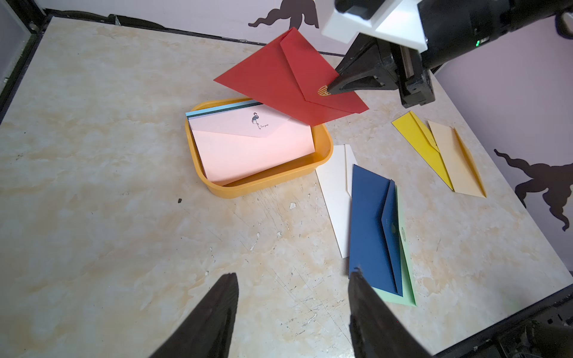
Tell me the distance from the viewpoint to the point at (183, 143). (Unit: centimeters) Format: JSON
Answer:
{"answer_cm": 36.8}
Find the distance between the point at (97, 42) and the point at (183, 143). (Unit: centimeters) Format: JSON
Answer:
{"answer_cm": 29.4}
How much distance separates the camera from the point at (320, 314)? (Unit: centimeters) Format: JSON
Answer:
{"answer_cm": 30.6}
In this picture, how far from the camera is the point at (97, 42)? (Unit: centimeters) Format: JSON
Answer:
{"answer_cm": 41.7}
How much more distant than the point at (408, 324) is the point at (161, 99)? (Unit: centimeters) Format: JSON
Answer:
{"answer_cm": 6.5}
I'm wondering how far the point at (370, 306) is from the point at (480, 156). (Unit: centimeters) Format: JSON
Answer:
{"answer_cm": 76.1}
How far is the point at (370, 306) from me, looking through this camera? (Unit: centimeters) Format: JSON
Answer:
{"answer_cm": 7.2}
